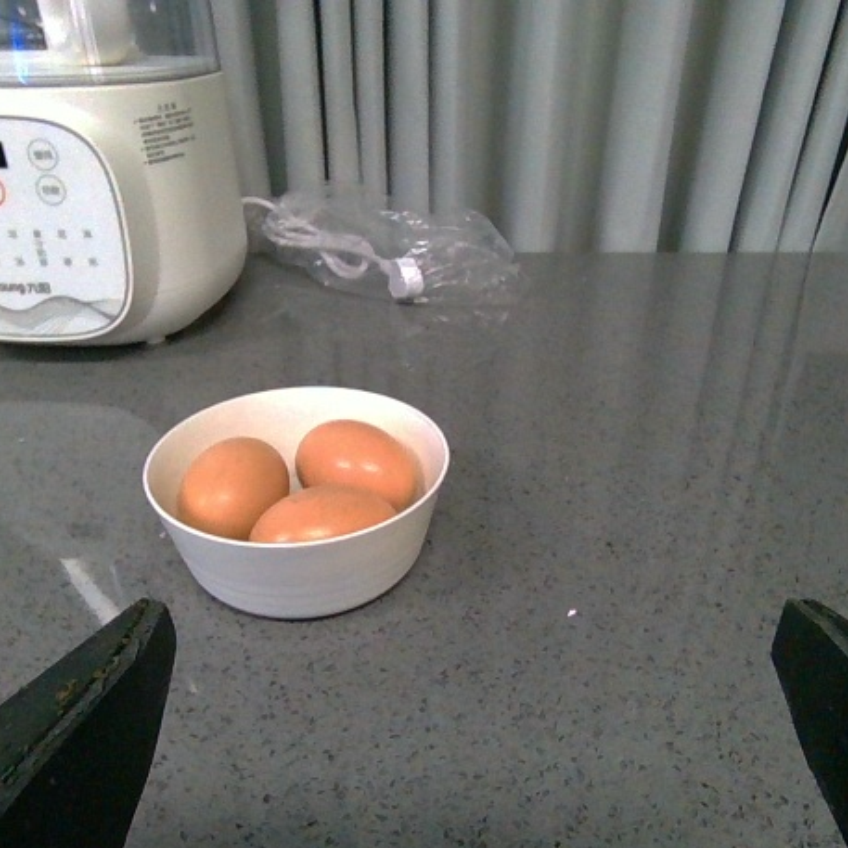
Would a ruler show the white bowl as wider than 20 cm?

Nope

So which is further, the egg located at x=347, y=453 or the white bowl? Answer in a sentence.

The more distant is the egg.

